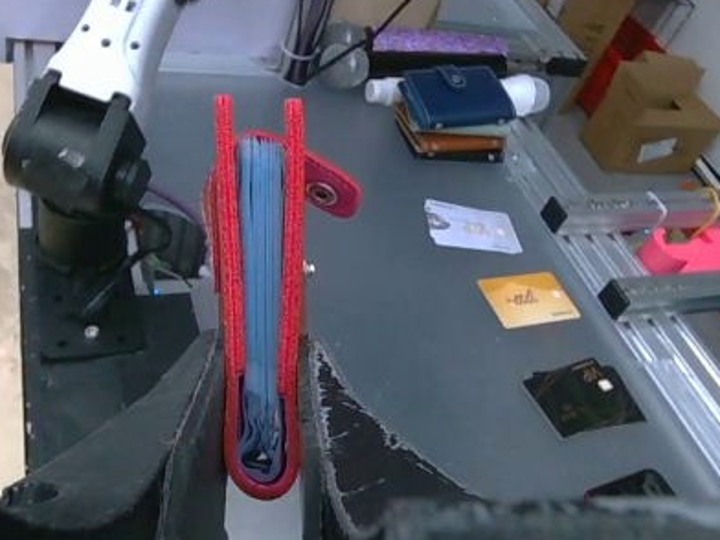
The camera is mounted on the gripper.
Which lies at the greater depth: the spot at pixel <243, 125> or the holder near <259, 281>? The spot at pixel <243, 125> is the more distant one.
Hey, which is nearer the camera, the spot at pixel <450, 254> or the spot at pixel <638, 61>? I'd say the spot at pixel <450, 254>.
Looking at this photo, what's the depth of the spot at pixel <247, 281>? Around 133 mm.
Measure how far the spot at pixel <623, 382> and the holder near <259, 281> are from each other. approx 558 mm
